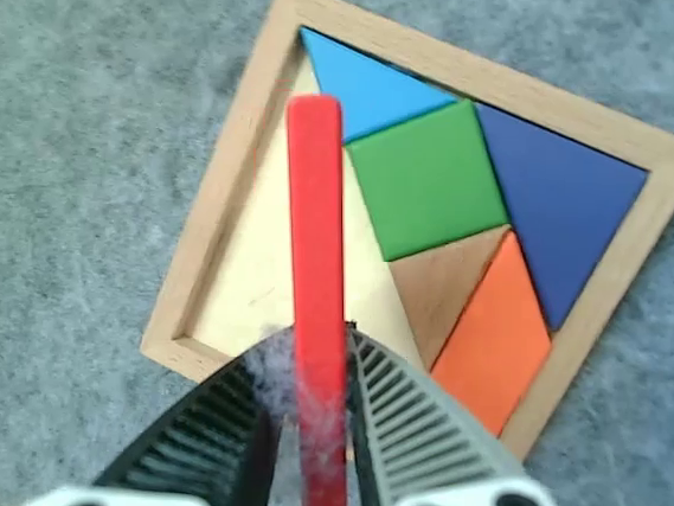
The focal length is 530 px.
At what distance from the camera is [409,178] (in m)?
0.140

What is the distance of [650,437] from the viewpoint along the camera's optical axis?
0.493 ft

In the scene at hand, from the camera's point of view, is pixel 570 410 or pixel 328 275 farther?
pixel 570 410

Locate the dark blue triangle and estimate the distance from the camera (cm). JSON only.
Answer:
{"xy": [569, 203], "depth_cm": 13.6}

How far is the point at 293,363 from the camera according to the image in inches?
4.23

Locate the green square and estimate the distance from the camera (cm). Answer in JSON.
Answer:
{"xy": [427, 180], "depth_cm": 14.0}

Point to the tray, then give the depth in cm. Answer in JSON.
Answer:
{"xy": [485, 84], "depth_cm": 13.3}

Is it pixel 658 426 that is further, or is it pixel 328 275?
pixel 658 426

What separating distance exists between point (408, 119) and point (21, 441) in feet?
0.576

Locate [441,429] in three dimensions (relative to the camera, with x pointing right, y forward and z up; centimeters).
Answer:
(1.8, 9.1, -3.0)

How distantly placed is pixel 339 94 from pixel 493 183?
46 mm

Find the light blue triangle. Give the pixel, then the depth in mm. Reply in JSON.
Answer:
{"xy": [367, 84], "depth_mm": 137}

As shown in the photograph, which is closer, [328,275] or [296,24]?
[328,275]

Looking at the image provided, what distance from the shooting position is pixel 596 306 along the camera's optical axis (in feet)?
0.460

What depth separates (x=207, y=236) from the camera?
0.159m

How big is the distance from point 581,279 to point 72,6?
0.168 meters

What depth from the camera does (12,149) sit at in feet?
0.580

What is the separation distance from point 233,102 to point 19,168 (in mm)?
84

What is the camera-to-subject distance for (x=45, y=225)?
0.179m

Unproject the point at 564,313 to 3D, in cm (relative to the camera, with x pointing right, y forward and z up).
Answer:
(6.0, 14.2, -1.6)

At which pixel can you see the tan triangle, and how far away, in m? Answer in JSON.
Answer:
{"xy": [443, 290], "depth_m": 0.144}

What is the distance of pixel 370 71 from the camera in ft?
0.448
